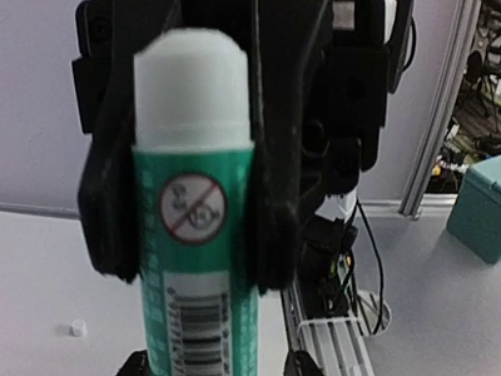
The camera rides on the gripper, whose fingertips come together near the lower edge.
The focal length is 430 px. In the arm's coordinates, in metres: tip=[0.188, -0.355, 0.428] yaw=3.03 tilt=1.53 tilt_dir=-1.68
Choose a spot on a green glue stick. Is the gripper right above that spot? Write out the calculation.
Green glue stick: at (193, 152)
Spot straight below the gripper: (221, 371)
Gap right in the picture ≈ -0.008 m
Gap up in the picture ≈ -0.007 m (as if seen from straight overhead; perspective puts the point's pixel above the landing spot)
Picture right, in the arm's axes = (cos(yaw), sin(yaw)) = (cos(3.03), sin(3.03)) = (-0.994, 0.111)
Picture up, in the arm's axes = (-sin(yaw), cos(yaw)) = (-0.111, -0.994)
Move = gap right * picture right + gap up * picture up = -0.008 * (-0.994, 0.111) + (-0.007) * (-0.111, -0.994) = (0.009, 0.006) m
New position = tip + move = (0.188, -0.355) + (0.009, 0.006) = (0.197, -0.349) m
Distance to move = sqrt(0.009^2 + 0.006^2) = 0.011 m
Lined up (within 0.02 m)? 0.011 < 0.02, so yes
